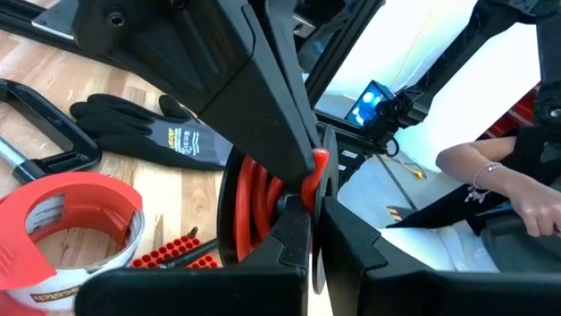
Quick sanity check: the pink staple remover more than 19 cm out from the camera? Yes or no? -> No pink staple remover in view, so I can't say.
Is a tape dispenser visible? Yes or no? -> Yes.
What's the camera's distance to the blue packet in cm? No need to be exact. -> I can't spot any blue packet.
